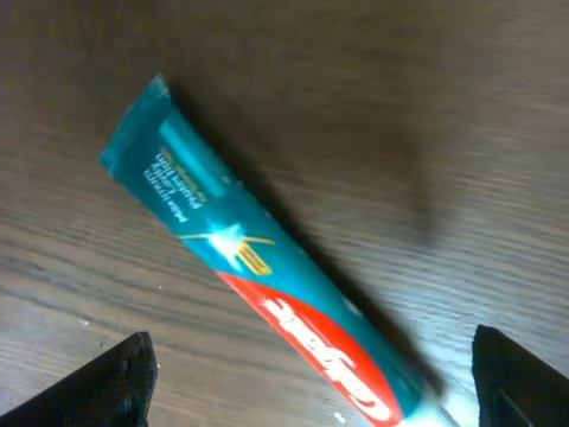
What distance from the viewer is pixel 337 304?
0.115 m

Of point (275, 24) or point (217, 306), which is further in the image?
point (217, 306)

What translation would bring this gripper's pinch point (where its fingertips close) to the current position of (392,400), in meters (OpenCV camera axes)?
(0.029, 0.022, 0.020)

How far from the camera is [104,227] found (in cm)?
13.6

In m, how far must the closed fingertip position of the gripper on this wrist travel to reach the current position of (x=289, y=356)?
0.044

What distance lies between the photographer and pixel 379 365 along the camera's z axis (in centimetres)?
11.5

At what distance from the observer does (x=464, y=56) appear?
10.7 cm

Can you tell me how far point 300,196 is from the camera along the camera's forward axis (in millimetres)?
123

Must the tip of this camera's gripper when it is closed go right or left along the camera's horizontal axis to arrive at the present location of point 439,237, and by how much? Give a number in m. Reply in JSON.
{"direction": "right", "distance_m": 0.045}

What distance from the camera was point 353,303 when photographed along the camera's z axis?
128mm

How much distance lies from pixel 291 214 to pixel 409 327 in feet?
0.180

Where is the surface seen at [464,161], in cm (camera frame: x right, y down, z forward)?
(5.4, -1.5, 11.3)

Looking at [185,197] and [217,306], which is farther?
[217,306]

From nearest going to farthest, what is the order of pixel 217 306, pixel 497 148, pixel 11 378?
1. pixel 497 148
2. pixel 217 306
3. pixel 11 378

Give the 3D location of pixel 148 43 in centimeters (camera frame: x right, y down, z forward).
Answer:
(-4.2, -5.2, 12.0)

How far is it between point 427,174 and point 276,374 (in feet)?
0.284

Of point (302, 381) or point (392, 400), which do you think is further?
point (302, 381)

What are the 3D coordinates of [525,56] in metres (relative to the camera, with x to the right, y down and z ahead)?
(0.068, -0.044, 0.104)

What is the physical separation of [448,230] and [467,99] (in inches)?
1.56

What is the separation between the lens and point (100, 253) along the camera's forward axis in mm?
139

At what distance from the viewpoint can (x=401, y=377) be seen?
4.60 inches

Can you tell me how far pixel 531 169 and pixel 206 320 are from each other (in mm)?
116

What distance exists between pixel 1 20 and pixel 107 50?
0.120 ft

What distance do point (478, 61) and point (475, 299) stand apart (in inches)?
2.87

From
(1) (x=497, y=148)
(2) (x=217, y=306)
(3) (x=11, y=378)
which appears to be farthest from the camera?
(3) (x=11, y=378)

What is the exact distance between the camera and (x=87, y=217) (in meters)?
0.136

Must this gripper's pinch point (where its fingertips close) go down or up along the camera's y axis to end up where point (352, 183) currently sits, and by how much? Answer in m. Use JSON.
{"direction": "up", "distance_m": 0.044}
